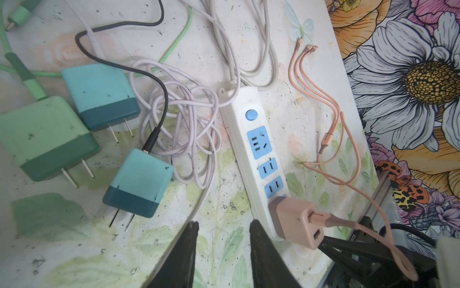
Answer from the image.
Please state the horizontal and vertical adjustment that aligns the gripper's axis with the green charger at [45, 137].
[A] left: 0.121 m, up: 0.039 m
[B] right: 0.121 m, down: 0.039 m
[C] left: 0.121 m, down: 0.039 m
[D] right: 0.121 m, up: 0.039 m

[A] left: 0.121 m, up: 0.039 m

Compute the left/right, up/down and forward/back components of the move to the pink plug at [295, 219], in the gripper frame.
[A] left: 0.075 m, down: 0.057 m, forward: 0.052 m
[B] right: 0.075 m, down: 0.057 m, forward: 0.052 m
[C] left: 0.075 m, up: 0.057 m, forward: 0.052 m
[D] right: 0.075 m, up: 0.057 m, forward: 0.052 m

[B] right: 0.075 m, down: 0.057 m, forward: 0.052 m

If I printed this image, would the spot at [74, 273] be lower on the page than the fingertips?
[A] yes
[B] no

[A] yes

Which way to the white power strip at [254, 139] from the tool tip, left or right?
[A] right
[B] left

[A] right

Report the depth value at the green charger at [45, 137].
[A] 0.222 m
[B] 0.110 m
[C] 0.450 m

[B] 0.110 m

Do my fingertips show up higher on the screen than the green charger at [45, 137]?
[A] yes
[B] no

[B] no

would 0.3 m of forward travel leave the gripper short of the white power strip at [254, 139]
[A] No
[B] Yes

[A] No

